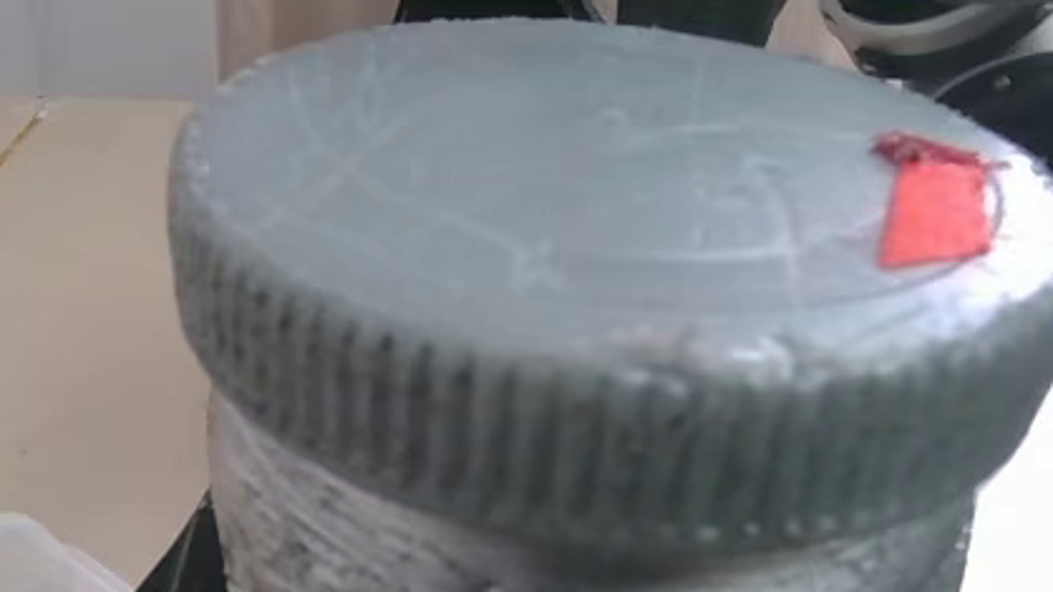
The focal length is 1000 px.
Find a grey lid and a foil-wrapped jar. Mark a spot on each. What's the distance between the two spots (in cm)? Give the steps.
Grey lid: pixel (547, 280), depth ≈ 5.4 cm
Foil-wrapped jar: pixel (598, 444), depth ≈ 5.1 cm
Gap across the image ≈ 0.9 cm
Depth gap = 5.4 - 5.1 = 0.3 cm
Distance = √(gap across the image² + depth gap²) = √(0.9² + 0.3²) = 0.9 cm
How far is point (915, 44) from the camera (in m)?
0.27
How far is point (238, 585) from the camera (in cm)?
6.2
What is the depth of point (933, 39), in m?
0.27
